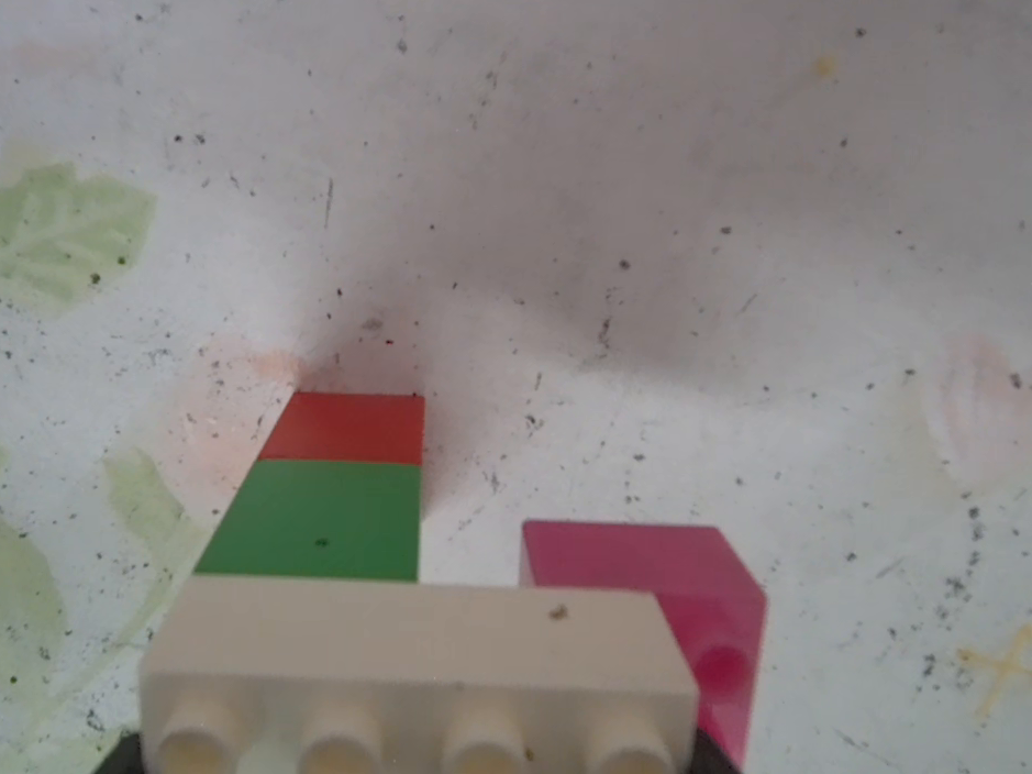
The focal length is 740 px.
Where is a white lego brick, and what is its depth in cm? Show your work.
Location: (423, 749)
Edge pixels: (144, 741), (687, 765)
Size in the image = sqrt((687 - 144)^2 + (765 - 741)^2) = 544 px
True size: about 5.9 cm
Distance from the camera = focal length * true size / size in the image = 740 * 5.9 / 544 = 8.0 cm
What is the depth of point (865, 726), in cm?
18.9
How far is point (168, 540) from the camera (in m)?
0.182
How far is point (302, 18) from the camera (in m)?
0.152
